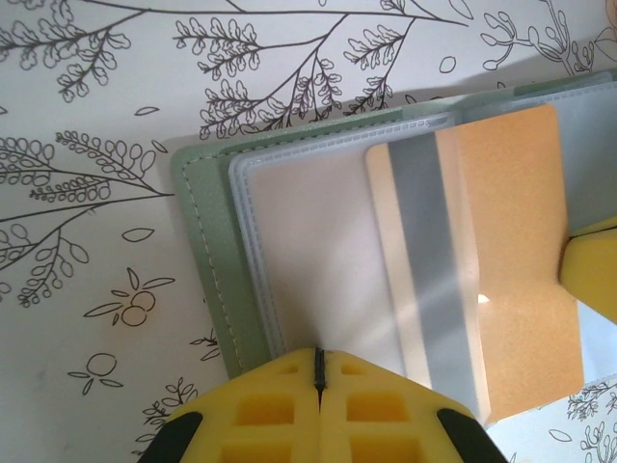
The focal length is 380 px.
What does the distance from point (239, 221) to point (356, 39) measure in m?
0.056

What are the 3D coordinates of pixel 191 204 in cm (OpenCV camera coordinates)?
(-2.8, -0.7, 8.7)

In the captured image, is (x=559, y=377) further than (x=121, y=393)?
Yes

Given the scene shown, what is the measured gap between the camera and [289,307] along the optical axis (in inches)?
3.57

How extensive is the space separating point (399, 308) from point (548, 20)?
0.341 ft

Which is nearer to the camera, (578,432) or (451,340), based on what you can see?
(451,340)

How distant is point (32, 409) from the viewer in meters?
0.081

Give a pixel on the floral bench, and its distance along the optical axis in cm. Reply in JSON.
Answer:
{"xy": [96, 96], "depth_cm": 7.9}

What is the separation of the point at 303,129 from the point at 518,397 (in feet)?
0.321

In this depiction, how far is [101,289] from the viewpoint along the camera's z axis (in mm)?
83

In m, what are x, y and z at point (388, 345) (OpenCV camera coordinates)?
(0.020, 0.030, 0.098)

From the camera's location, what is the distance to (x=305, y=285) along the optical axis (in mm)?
90

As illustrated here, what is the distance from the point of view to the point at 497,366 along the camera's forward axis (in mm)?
106

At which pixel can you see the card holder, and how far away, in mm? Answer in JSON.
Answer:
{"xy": [198, 260], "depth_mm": 89}

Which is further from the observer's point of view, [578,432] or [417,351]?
[578,432]

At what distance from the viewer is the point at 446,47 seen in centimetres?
10.7

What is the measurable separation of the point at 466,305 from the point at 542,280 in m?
0.024

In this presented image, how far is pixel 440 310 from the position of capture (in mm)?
99

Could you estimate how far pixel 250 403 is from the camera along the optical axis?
71 millimetres
